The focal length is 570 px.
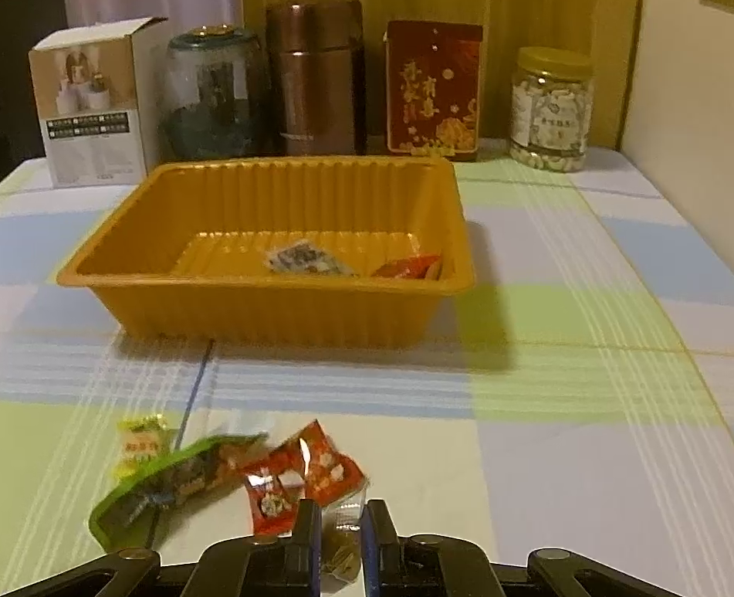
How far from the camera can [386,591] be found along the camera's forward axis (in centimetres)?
8.4

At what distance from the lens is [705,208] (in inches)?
21.25

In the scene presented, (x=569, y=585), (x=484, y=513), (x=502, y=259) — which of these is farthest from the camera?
(x=502, y=259)

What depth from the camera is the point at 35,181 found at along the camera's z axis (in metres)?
0.661

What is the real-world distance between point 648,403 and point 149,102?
585mm

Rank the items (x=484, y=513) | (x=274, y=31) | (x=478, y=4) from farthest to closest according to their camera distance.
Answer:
(x=478, y=4)
(x=274, y=31)
(x=484, y=513)

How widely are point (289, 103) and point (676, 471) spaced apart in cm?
53.5

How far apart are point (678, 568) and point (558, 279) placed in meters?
0.266

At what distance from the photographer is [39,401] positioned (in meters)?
0.338

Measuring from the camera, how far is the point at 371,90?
0.678 m

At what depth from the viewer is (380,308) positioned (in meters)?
0.352

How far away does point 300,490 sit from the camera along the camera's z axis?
0.273 meters

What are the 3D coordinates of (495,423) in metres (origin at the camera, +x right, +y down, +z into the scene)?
(0.076, 0.072, 0.327)

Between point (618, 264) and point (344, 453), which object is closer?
point (344, 453)

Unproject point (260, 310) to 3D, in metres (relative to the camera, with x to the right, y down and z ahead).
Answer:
(-0.067, 0.007, 0.363)

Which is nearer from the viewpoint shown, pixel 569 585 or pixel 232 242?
pixel 569 585

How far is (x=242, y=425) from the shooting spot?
1.065 ft

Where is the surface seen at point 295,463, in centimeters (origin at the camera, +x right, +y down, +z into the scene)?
(-3.6, 8.3, 28.3)

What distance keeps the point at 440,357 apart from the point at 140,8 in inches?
57.69

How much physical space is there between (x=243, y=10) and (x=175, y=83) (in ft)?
0.455

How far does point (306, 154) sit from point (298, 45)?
0.427ft

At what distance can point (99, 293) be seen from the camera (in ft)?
1.178

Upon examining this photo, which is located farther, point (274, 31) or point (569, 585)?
point (274, 31)
